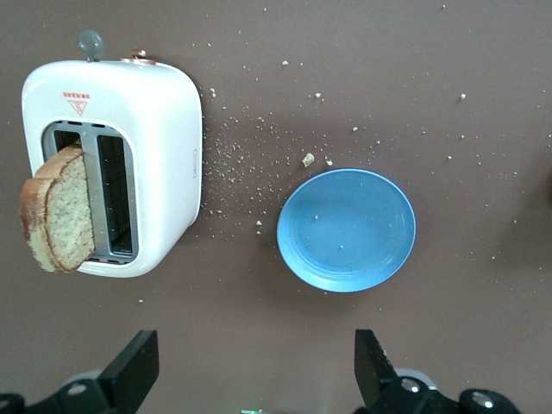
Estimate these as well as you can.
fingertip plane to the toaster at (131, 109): 6 inches
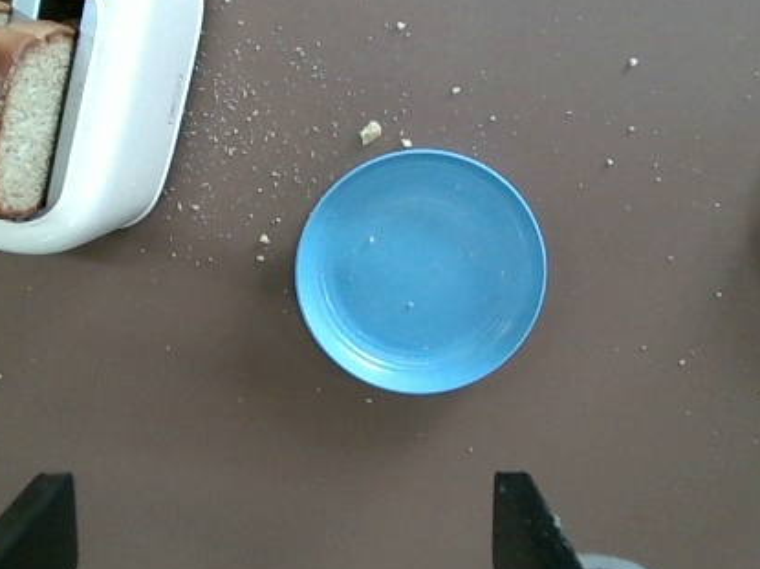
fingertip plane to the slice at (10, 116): 8 inches
